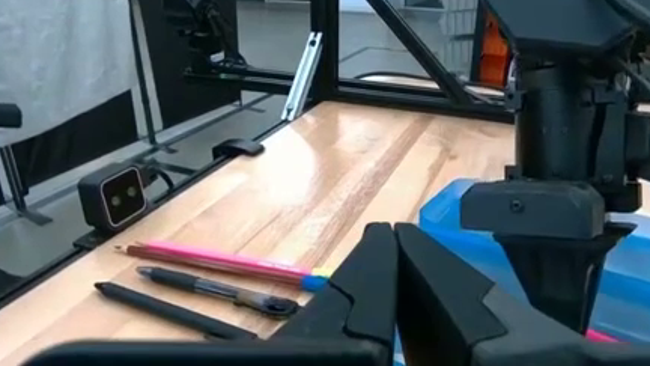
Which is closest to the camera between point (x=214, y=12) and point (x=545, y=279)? point (x=545, y=279)
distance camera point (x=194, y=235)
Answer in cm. 43.7
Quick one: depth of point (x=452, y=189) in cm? 43.9
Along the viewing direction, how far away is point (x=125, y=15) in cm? 251.1
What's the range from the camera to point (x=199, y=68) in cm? 89.7
